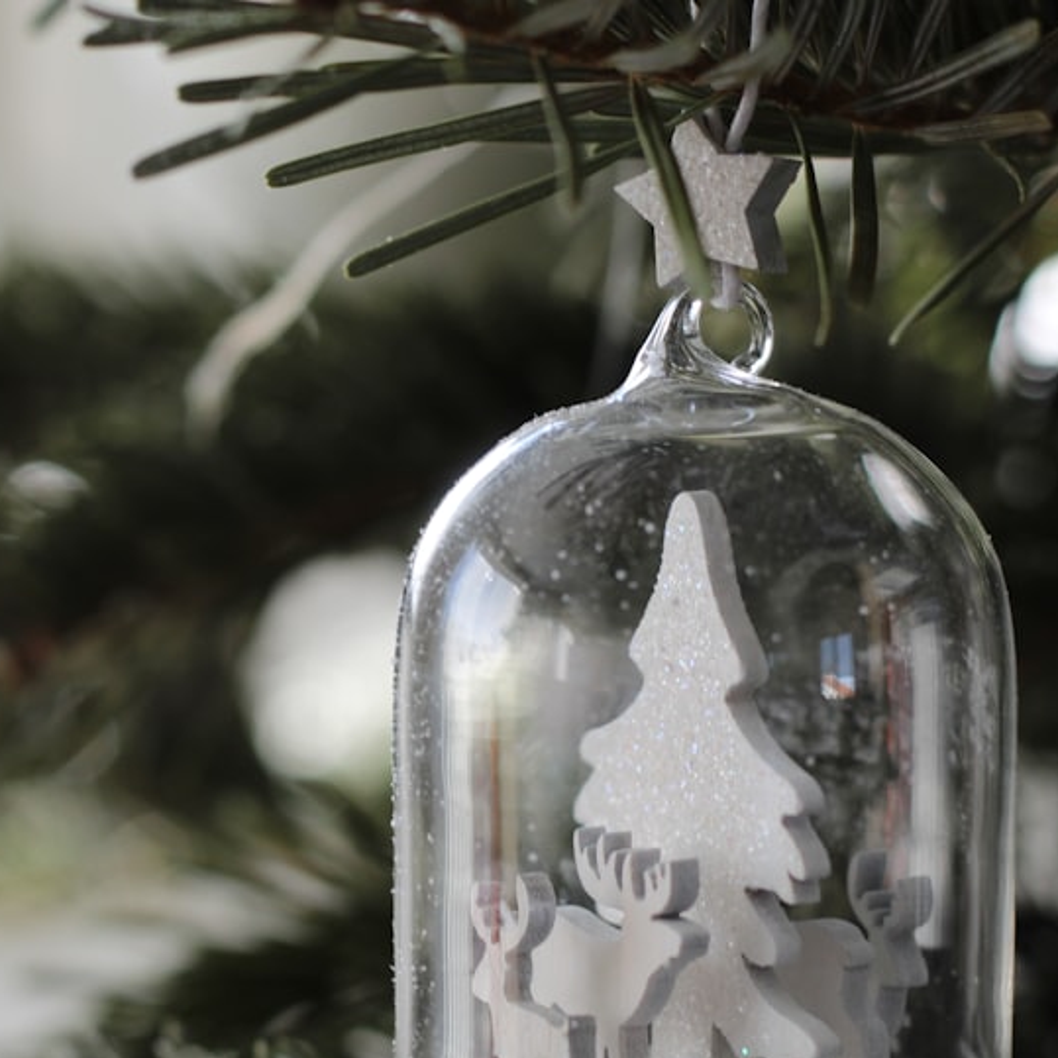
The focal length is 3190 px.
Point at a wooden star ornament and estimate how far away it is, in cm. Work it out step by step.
Pixel: (717, 205)
Endpoints: (623, 183), (776, 218)
Apparent size = √((776 − 623)² + (218 − 183)²) = 157 px
Real size ≈ 1.5 cm
Depth = focal length × real size ÷ apparent size = 3190 × 1.5 ÷ 157 = 30.5 cm
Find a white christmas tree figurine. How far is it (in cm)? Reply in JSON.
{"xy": [715, 821], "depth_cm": 31.8}
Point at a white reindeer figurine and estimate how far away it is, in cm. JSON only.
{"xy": [619, 960], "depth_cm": 30.6}
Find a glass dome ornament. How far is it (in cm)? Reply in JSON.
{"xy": [705, 813], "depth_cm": 31.9}
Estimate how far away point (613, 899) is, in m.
0.313
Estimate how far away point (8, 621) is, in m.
0.413
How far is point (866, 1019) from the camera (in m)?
0.309
